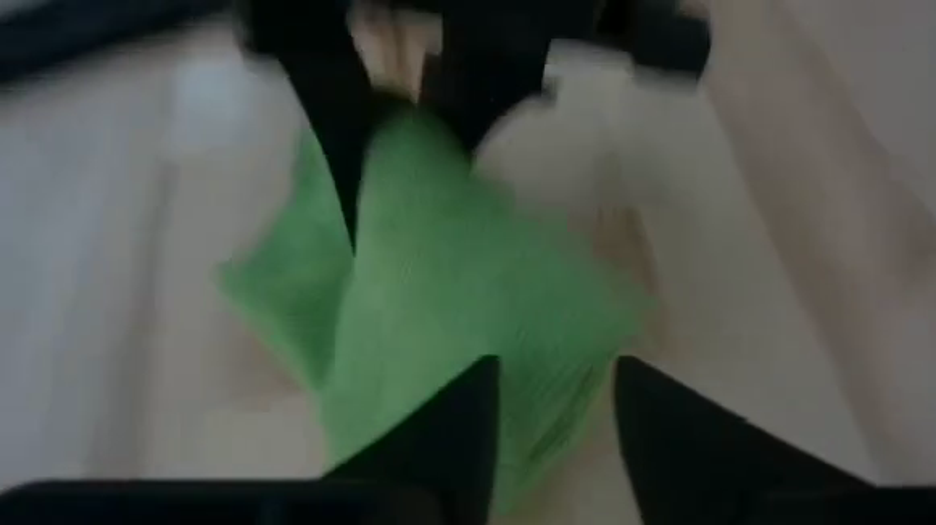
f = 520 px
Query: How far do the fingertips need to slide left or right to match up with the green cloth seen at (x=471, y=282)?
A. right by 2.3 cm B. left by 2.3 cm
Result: B.
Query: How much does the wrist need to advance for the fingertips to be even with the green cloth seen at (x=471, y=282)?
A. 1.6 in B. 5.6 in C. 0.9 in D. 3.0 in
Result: A.
